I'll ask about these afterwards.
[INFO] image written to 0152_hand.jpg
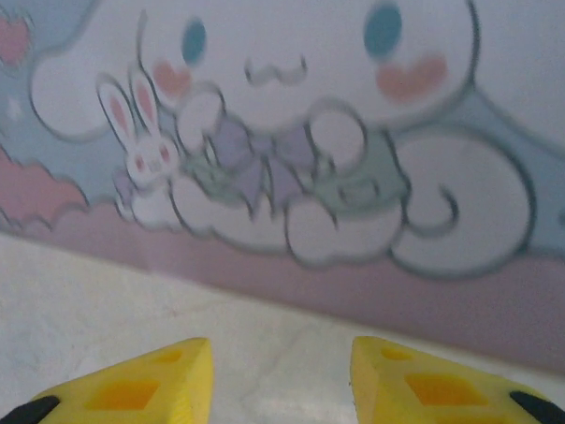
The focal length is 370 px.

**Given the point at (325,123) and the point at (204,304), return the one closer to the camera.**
the point at (325,123)

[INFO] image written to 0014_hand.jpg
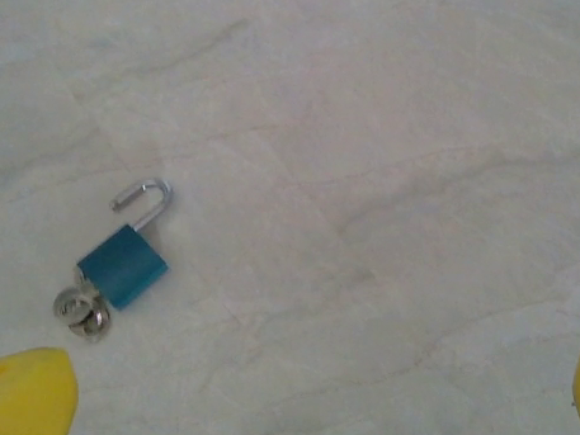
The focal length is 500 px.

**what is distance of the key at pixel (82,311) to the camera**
about 7.6 inches

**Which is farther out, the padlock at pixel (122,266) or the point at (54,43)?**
the point at (54,43)

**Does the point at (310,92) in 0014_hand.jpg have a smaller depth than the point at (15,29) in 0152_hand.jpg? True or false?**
false

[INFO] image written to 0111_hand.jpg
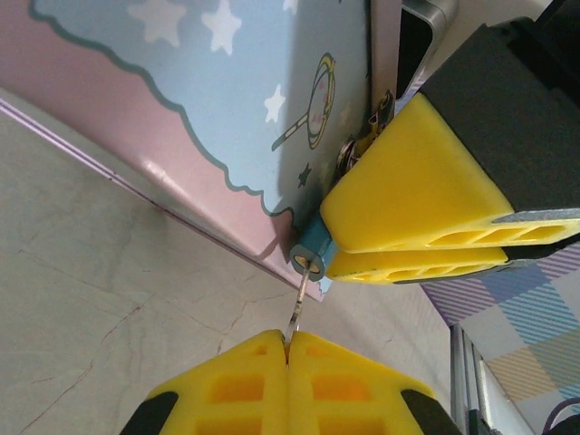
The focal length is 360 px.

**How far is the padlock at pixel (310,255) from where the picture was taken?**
about 3.6 inches

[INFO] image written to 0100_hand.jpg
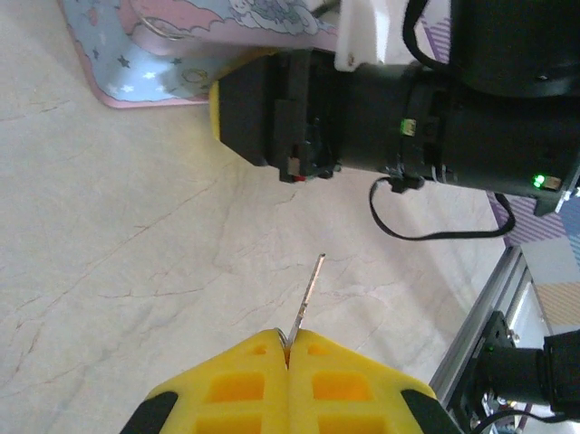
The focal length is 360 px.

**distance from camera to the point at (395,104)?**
about 6.4 inches

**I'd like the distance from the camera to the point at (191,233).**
about 8.9 inches

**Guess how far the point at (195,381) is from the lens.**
about 2.7 inches

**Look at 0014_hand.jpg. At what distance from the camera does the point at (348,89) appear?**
about 9.6 inches

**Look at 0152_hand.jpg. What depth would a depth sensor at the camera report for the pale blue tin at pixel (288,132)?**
about 2.4 inches

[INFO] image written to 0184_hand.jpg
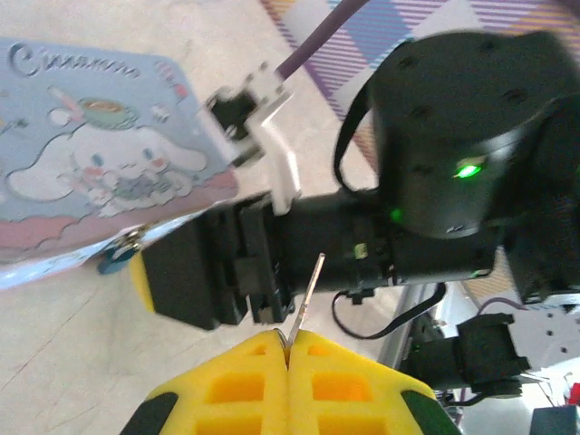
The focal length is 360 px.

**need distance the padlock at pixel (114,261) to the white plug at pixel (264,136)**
about 5.7 inches

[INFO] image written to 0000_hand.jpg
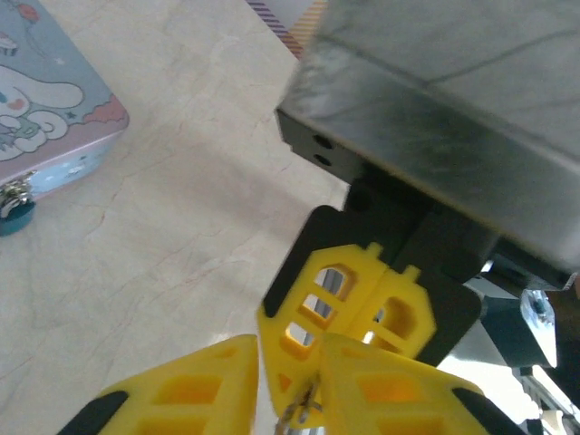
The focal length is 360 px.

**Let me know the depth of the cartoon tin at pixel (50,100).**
about 9.0 inches

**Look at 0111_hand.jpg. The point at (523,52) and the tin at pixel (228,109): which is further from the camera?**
the point at (523,52)

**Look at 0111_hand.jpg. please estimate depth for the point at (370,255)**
about 3.9 inches

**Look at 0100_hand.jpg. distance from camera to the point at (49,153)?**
about 7.2 inches

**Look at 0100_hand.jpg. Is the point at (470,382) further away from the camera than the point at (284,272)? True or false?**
true

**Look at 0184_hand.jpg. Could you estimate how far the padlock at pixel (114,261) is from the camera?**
about 9.7 inches

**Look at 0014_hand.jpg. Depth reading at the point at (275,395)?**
about 7.3 inches

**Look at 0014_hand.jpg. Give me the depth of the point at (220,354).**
about 7.5 inches

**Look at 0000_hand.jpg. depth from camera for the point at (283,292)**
about 4.1 inches

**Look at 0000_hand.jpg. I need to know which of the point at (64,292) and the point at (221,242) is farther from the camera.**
the point at (221,242)

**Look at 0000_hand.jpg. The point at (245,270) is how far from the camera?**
about 14.6 inches

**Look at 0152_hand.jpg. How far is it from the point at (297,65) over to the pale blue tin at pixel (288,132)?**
about 0.4 inches

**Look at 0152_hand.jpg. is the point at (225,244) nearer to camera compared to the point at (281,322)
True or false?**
true

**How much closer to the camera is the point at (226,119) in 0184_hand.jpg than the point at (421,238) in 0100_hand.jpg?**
9.5 inches

